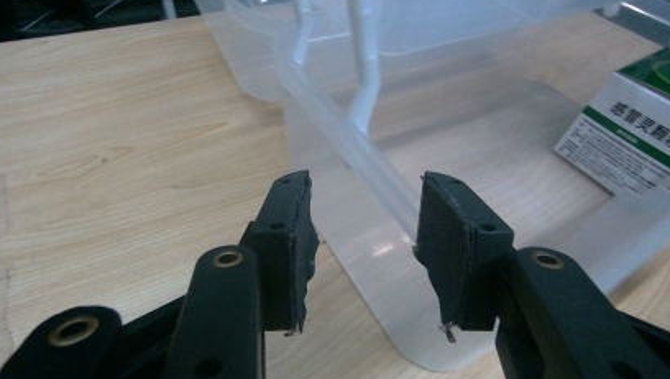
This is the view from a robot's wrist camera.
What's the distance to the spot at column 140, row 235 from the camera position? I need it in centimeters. approx. 21.8 centimeters
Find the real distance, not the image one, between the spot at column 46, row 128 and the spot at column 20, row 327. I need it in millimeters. approx. 160 millimeters
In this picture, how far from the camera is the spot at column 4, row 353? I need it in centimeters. approx. 17.0 centimeters
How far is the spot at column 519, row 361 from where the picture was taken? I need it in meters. approx. 0.066 meters
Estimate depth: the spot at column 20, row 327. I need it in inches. approx. 7.0 inches
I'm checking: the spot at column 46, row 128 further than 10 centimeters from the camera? yes
